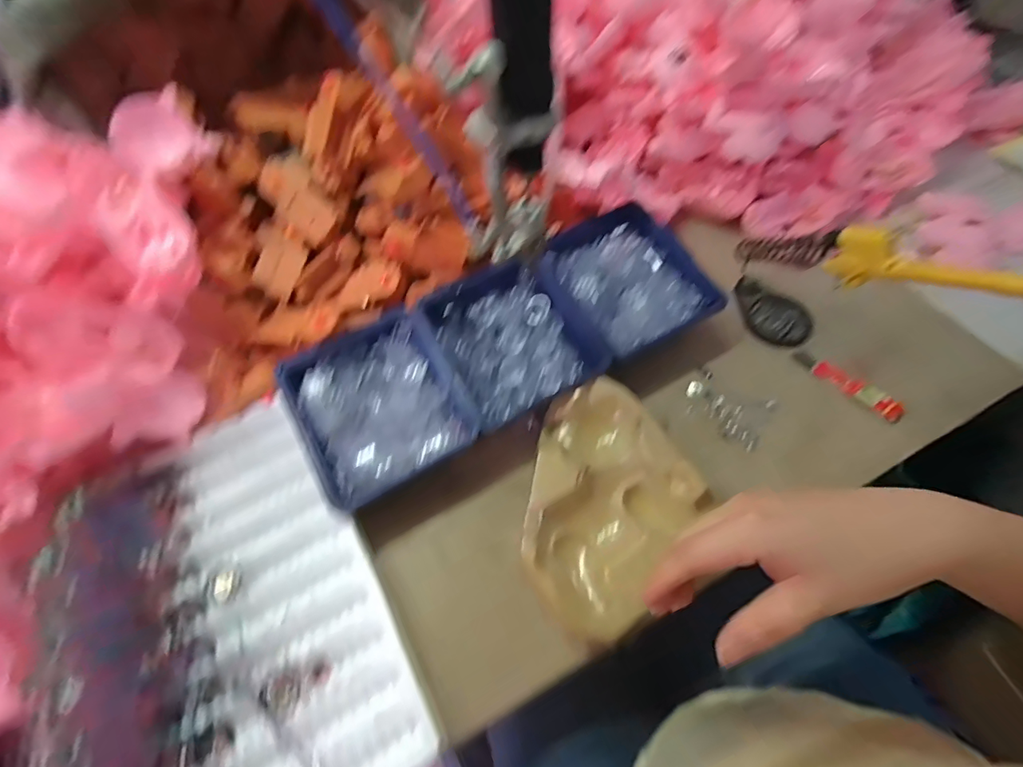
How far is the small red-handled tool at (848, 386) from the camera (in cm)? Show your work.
Edges: (795, 350), (902, 417)
Physical size across the view ≈ 12.8 cm
Apparent size = √((902 - 795)² + (417 - 350)²) = 126 px
Focal length ≈ 480 px
Depth = focal length × physical size / apparent size = 480 × 12.8 / 126 = 48.8 cm
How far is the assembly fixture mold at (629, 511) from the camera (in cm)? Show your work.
Edges: (652, 416), (545, 602)
Physical size across the view ≈ 18.7 cm
Apparent size = √((652 - 545)² + (602 - 416)²) = 215 px
Depth = focal length × physical size / apparent size = 480 × 18.7 / 215 = 41.7 cm
